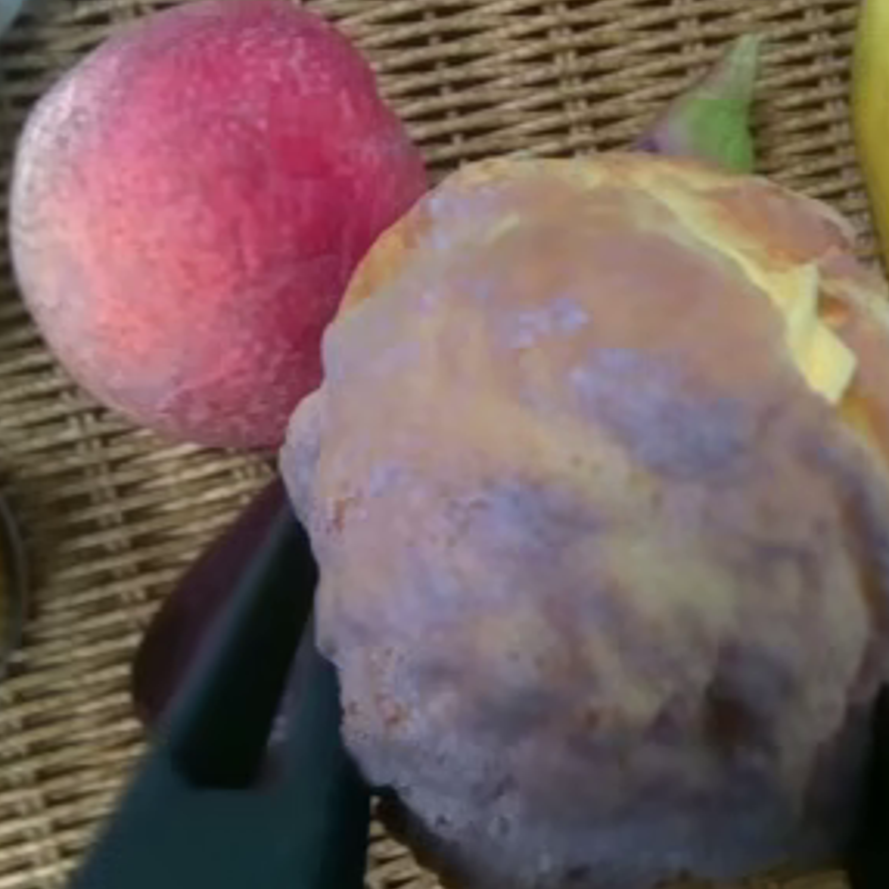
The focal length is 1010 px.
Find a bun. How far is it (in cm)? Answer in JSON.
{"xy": [617, 526], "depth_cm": 8.5}
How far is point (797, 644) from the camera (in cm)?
8.7
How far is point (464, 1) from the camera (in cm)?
21.5
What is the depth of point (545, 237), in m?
0.096
